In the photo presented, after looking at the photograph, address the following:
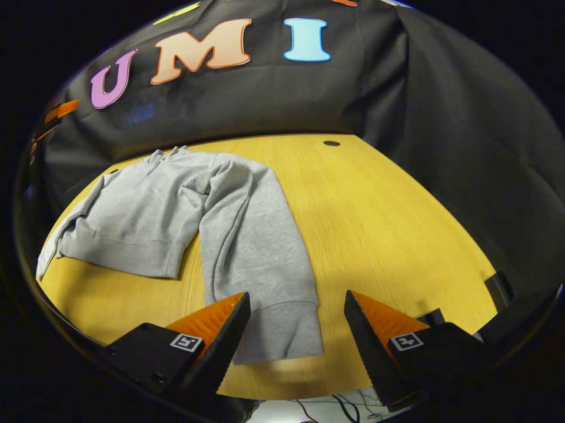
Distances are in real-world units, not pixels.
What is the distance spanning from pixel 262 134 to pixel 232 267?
0.588 metres

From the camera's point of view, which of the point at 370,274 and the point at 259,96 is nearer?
the point at 370,274

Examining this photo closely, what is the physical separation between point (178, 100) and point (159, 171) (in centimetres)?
35.1

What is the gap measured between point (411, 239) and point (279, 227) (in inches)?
7.56

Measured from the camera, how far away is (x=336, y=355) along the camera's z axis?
0.390 ft

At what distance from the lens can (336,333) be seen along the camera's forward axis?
138mm

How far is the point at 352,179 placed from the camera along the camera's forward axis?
14.00 inches

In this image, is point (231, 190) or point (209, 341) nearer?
point (209, 341)

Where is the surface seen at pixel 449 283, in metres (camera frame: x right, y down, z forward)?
(0.212, 0.105, 0.152)

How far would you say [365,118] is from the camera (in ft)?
1.969

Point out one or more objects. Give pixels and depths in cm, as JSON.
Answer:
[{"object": "grey sweatshirt", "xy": [157, 205], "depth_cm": 30.8}, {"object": "cuff", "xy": [286, 335], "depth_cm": 13.8}, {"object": "yellow wooden table", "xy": [392, 223], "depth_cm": 24.9}]

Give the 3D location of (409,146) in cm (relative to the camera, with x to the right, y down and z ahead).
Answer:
(53.1, -32.1, 62.0)

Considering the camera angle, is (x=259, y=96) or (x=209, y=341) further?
(x=259, y=96)

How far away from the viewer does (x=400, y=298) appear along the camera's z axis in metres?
0.155

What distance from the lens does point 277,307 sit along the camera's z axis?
0.164 m

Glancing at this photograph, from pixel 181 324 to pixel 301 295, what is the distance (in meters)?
0.124

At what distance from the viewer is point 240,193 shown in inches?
12.13

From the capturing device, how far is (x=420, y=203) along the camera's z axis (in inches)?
11.12
